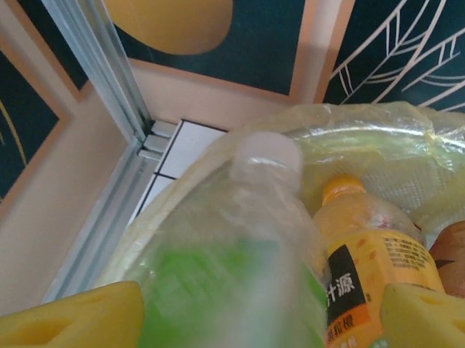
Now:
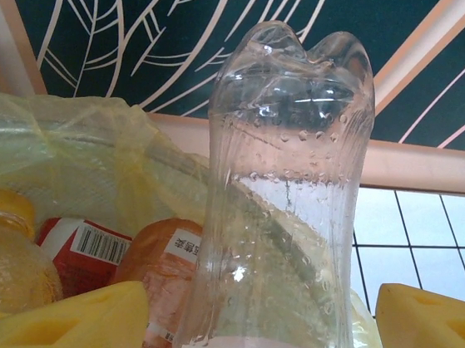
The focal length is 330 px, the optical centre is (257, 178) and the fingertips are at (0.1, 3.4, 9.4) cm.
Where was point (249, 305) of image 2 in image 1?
out of view
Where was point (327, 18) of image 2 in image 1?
out of view
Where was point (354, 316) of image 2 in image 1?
out of view
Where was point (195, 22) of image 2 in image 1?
out of view
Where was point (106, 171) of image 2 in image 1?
[450, 171]
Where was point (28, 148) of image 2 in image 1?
[415, 145]
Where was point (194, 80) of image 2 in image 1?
[459, 100]
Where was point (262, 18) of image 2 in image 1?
out of view
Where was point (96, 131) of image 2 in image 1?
out of view
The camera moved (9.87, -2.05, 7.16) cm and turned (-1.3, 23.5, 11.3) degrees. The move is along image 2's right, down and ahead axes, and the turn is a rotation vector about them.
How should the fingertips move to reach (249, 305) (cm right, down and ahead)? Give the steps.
Same point in image 1: out of view, so can't triangulate
Depth by eye ≈ 10.8 cm
Right of the camera = (x - centre x) * depth / focal length = (249 - 257) * 10.8 / 330 = -0.3 cm
Down from the camera = (y - centre y) * depth / focal length = (305 - 178) * 10.8 / 330 = 4.2 cm
Offset = (right, down, depth) - fingertips = (-0.3, 4.2, 10.8) - (0.1, 3.4, 9.4) = (-0.4, 0.8, 1.4) cm
Would closing now pinch that exact spot? maybe
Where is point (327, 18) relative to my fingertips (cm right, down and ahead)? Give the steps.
Same point in image 1: out of view, so can't triangulate
Depth by eye ≈ 26.5 cm
Right of the camera ≈ 5.7 cm
Down from the camera ≈ -13.0 cm
Offset = (right, down, depth) - fingertips = (5.7, -13.0, 26.5) - (0.1, 3.4, 9.4) = (5.6, -16.4, 17.1) cm
Would closing now pinch that exact spot? no
